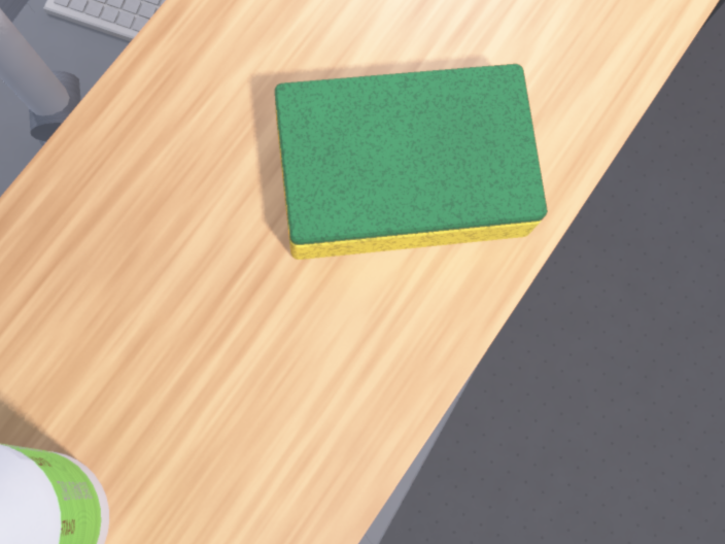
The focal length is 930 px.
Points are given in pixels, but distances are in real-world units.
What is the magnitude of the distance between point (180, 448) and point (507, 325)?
159.0cm

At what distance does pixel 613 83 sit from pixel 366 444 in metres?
0.186

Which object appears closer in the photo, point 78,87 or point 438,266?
point 438,266

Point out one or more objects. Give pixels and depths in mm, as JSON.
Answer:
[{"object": "sponge", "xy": [408, 160], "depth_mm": 352}]

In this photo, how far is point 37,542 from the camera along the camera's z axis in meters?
0.257

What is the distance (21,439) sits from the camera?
348 millimetres

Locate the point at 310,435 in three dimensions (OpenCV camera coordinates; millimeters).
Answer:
(-20, 63, 355)

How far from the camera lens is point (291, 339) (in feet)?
1.192

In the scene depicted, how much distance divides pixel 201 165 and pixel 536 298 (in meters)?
1.598

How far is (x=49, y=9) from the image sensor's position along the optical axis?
106.4 cm

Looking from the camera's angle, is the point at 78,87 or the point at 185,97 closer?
the point at 185,97

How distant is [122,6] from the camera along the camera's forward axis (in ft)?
3.510

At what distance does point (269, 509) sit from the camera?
34.8 cm

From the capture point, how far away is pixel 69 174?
1.222ft

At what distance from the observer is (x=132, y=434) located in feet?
1.152

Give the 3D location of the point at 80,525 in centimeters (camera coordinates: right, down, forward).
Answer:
(-9.1, 8.2, 29.8)

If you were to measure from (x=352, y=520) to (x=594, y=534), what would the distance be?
1.591m

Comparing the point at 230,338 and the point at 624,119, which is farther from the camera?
the point at 624,119
